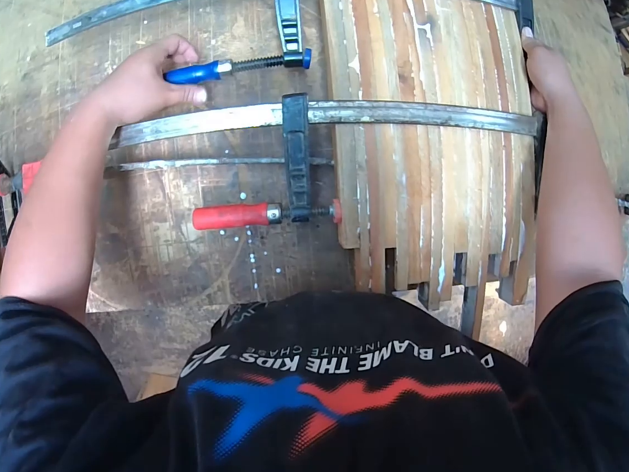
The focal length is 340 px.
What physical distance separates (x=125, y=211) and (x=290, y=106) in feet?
0.96

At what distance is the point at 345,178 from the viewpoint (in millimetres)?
385

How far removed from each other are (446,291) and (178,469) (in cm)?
37.4

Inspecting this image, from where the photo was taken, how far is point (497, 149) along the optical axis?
0.39 m

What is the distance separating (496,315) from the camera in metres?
1.53

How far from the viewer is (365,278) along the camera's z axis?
40.8 cm

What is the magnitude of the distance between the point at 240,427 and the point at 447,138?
0.38m

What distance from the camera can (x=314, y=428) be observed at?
195 millimetres

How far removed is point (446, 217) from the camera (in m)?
0.40

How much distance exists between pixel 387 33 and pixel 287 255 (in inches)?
13.05

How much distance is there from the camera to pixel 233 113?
0.36 metres

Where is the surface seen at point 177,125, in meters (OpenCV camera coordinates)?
(-0.154, -0.130, 0.355)

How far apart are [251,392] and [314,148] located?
337mm

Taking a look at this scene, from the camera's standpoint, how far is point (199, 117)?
1.168ft

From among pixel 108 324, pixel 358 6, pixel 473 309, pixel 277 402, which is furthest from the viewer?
pixel 108 324

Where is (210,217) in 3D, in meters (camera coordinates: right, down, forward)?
(-0.120, -0.023, 0.386)

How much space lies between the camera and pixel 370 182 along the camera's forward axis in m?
0.39

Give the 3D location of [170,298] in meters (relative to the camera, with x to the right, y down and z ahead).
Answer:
(-0.222, 0.093, 0.486)

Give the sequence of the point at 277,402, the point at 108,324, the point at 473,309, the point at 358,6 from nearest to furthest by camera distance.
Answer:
the point at 277,402, the point at 358,6, the point at 473,309, the point at 108,324

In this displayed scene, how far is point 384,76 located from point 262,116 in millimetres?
150

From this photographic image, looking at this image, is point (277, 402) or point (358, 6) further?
point (358, 6)

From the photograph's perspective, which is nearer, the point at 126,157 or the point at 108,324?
the point at 126,157
